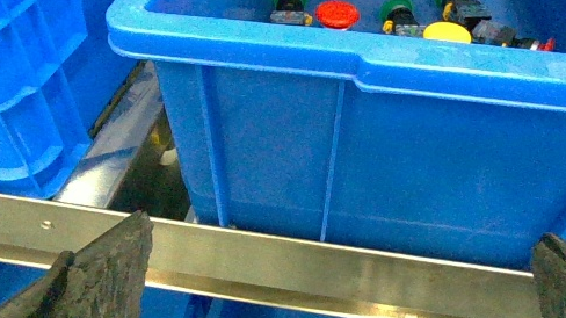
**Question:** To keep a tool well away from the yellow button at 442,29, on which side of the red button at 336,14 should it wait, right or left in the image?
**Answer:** Left.

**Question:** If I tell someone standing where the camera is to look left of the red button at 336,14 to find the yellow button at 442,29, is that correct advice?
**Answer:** No.

